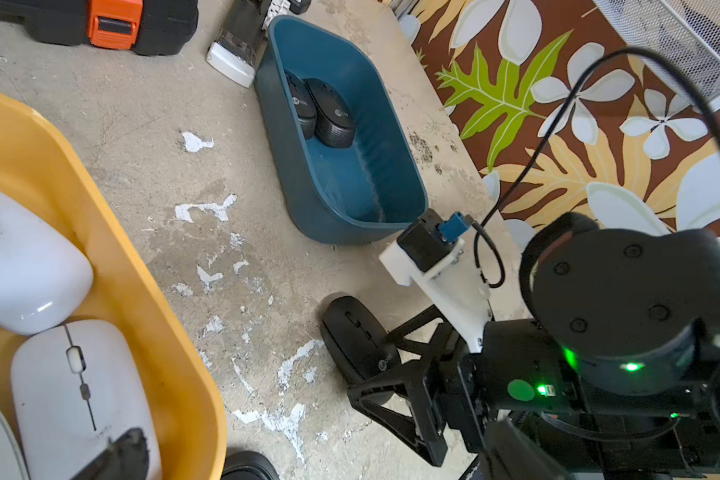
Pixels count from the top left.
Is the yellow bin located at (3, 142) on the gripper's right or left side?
left

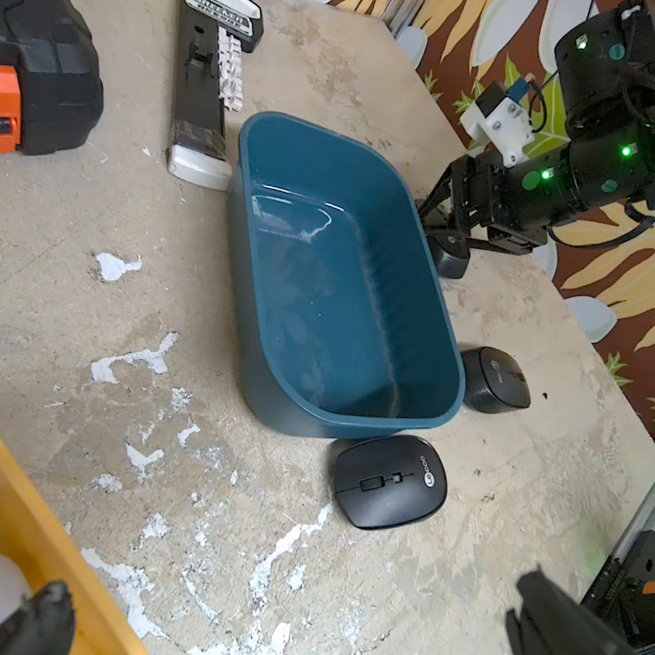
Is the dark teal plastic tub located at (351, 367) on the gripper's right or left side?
right

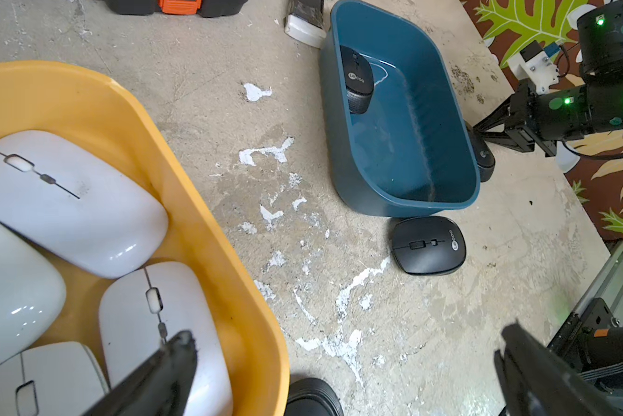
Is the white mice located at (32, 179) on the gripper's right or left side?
left

